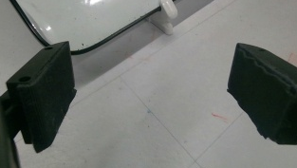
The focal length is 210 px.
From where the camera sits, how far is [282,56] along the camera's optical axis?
0.21 metres

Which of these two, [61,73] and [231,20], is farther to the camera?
[231,20]

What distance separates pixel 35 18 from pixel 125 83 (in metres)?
0.09

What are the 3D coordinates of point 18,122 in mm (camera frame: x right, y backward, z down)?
(-47, -72, 14)

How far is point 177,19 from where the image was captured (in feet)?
0.75

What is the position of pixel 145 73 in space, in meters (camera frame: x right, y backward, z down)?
(-0.003, -0.190, -0.010)

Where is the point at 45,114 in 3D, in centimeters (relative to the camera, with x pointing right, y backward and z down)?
(-3.8, -7.5, 1.1)

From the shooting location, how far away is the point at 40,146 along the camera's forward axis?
77mm

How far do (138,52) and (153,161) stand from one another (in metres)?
0.10

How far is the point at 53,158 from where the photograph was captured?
14.7 cm

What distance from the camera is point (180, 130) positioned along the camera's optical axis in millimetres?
165

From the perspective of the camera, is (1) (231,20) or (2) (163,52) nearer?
(2) (163,52)

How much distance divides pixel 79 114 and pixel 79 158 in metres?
0.03

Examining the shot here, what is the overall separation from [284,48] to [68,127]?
225mm

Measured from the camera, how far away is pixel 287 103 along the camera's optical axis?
0.243ft

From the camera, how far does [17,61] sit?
0.611ft

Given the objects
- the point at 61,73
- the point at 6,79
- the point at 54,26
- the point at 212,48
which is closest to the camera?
the point at 61,73

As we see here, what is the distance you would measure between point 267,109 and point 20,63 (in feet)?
0.65

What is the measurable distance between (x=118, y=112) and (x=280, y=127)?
0.384 feet

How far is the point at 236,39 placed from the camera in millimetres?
220

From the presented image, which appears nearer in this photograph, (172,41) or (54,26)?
(54,26)

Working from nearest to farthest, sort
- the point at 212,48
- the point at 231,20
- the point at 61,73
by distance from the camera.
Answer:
the point at 61,73
the point at 212,48
the point at 231,20

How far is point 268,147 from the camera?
6.45 inches
